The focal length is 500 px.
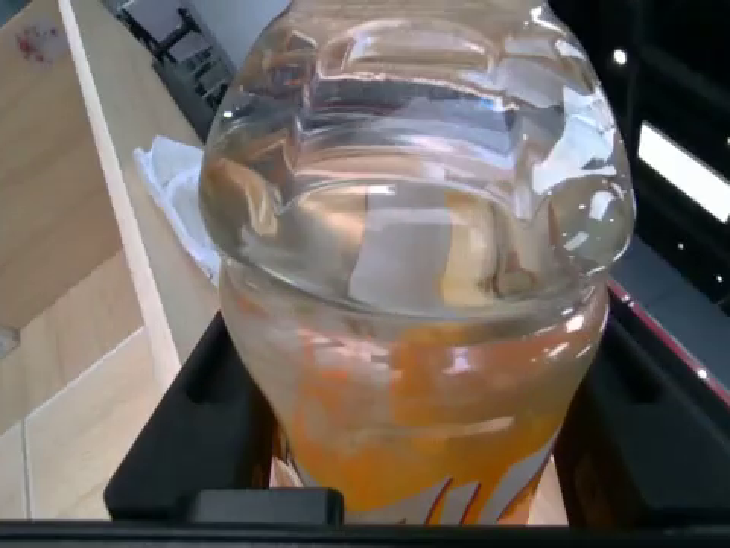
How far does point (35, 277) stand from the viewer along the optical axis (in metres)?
1.266

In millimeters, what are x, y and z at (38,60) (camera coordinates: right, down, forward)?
(-628, -412, 958)

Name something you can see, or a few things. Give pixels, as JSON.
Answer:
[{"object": "bottle", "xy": [415, 261]}]

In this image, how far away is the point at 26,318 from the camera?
1.339m

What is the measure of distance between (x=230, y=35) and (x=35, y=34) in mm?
380

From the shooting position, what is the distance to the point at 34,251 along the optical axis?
1216 millimetres

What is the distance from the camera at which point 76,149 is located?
110.0 cm

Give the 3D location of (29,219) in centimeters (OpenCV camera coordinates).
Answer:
(-78.0, -12.6, 115.8)

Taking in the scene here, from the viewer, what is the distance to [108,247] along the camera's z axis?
129.6 centimetres

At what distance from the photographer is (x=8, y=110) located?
980 millimetres

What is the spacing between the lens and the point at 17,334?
1.356 m

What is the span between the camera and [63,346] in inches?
51.11

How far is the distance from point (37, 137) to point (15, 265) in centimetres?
35.9
